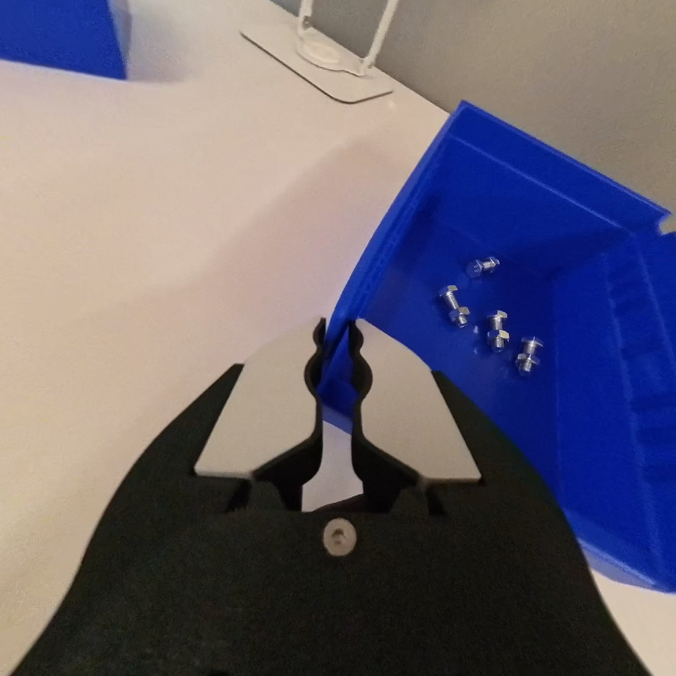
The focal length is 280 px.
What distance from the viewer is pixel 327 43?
49.8 cm

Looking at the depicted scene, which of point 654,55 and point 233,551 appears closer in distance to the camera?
point 233,551

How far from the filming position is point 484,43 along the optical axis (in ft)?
1.43

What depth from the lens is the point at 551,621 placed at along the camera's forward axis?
40 millimetres

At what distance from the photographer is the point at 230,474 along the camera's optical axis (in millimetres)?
62

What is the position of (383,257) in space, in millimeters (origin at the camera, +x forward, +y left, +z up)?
(181, -29, 51)

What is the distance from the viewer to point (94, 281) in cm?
19.2

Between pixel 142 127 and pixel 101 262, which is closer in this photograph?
pixel 101 262

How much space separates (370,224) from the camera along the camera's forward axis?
0.30 metres

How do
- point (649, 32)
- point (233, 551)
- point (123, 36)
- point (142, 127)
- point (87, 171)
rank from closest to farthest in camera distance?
point (233, 551)
point (87, 171)
point (142, 127)
point (123, 36)
point (649, 32)

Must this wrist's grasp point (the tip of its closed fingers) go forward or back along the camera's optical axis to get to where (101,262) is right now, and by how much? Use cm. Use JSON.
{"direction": "forward", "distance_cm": 5.7}

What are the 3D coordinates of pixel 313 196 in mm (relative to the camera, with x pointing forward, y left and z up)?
(296, 26, 148)

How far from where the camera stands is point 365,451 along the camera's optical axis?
7.0 cm

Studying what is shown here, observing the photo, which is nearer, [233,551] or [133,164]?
[233,551]

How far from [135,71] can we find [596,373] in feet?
1.81

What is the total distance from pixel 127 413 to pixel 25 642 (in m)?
0.09

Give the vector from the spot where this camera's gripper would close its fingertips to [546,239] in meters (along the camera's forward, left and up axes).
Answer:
(0.153, -0.218, 0.092)

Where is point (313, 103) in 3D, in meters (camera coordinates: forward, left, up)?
(0.392, 0.034, 0.324)

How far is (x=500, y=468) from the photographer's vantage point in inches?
2.48

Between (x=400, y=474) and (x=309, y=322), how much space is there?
0.07 m

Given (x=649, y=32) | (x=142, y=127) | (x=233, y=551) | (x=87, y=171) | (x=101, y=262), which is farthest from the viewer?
(x=649, y=32)

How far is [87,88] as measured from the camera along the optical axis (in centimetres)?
28.5

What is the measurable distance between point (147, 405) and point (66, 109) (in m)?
0.30

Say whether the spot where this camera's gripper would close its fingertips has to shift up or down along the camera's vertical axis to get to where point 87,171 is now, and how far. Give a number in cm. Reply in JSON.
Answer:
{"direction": "up", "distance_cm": 12.7}

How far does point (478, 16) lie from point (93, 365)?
2.162 feet

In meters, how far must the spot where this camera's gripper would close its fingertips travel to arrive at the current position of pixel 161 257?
0.16

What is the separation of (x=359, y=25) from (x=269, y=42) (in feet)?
0.61
